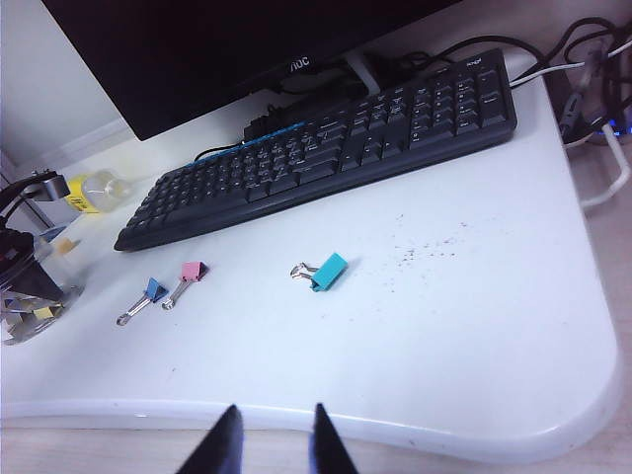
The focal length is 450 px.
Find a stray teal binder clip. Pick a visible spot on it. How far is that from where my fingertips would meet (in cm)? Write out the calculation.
Where the fingertips would meet: at (279, 410), depth ≈ 9.6 cm
Stray teal binder clip: at (323, 276), depth ≈ 29.4 cm
Forward = object depth - fingertip depth = 29.4 - 9.6 = 19.8 cm
Right of the fingertips ≈ 1.0 cm
Down from the fingertips ≈ -1.0 cm
Total distance = sqrt(forward^2 + right^2 + down^2) = sqrt(19.8^2 + 1.0^2 + (-1.0)^2) = 19.9 cm
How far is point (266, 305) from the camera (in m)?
0.32
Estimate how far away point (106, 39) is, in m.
0.53
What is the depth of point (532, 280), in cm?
22.9
